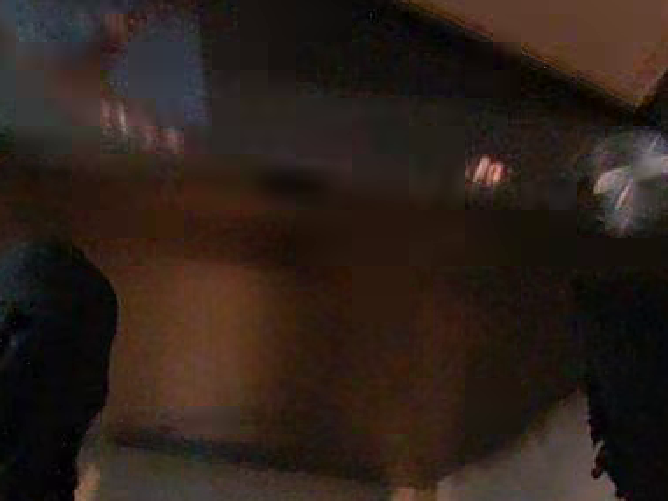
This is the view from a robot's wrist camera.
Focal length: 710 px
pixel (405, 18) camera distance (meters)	0.245
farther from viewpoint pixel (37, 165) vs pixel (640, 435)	pixel (37, 165)
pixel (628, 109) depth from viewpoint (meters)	0.235
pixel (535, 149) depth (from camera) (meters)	0.228
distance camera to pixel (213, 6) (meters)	0.244
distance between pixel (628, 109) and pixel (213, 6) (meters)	0.145
